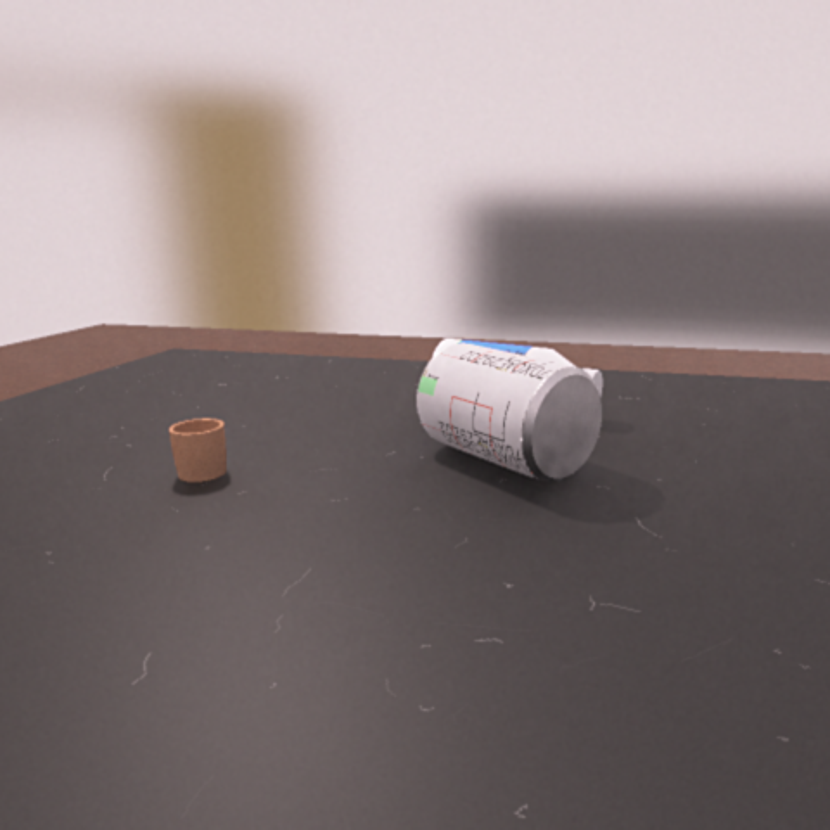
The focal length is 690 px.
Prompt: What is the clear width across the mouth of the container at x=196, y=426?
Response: 2.9cm

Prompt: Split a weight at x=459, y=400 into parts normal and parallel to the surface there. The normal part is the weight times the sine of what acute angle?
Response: 17 deg

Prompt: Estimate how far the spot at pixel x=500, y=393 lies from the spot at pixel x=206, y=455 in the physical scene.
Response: 19.1cm

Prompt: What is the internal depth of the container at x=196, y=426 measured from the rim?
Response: 3.0cm

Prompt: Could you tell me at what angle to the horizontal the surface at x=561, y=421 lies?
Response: 90 deg

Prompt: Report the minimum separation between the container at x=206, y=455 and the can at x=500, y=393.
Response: 12.8cm

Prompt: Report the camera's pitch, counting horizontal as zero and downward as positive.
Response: 17 deg

